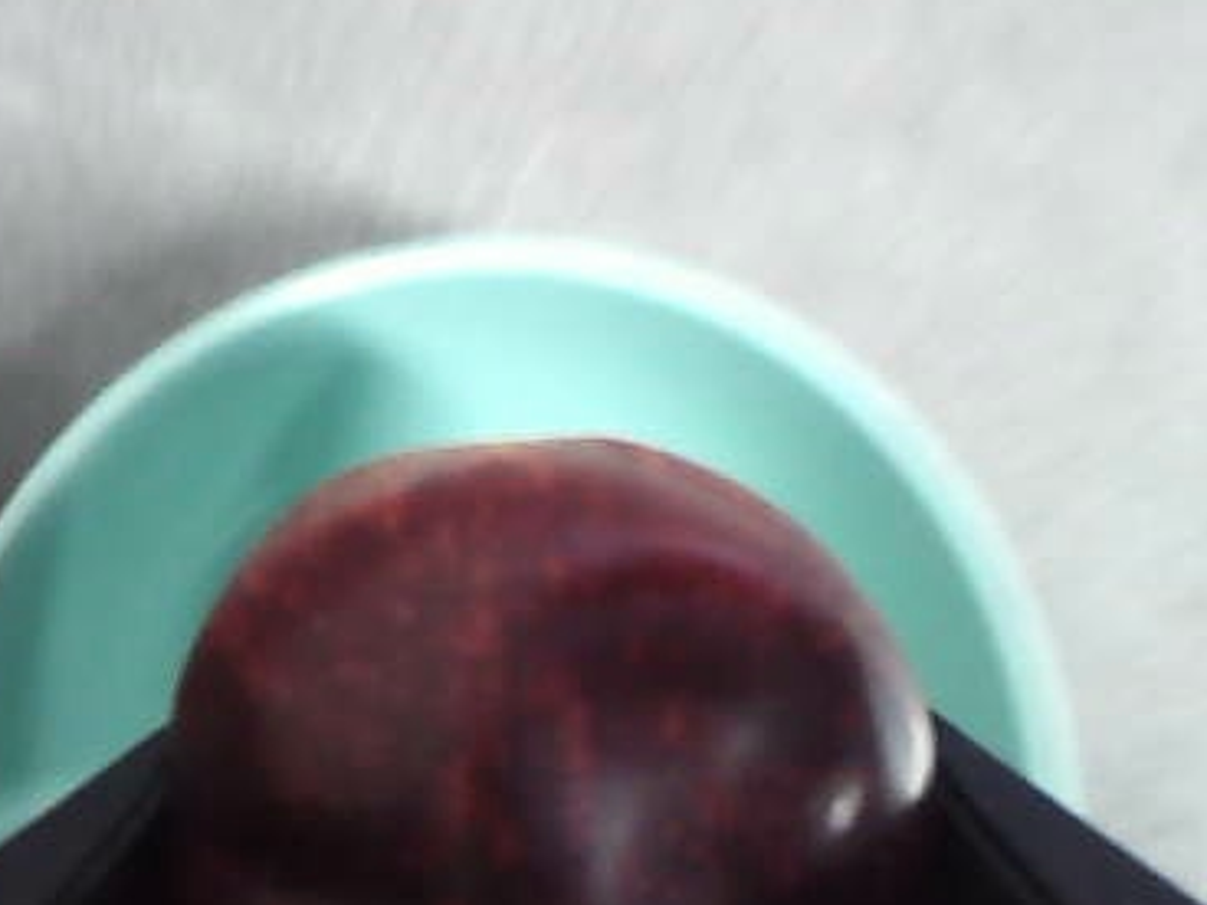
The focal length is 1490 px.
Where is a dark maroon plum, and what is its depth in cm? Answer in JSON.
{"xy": [552, 742], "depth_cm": 9.2}
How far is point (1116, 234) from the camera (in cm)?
25.4
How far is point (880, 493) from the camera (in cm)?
17.5
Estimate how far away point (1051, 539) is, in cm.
23.9
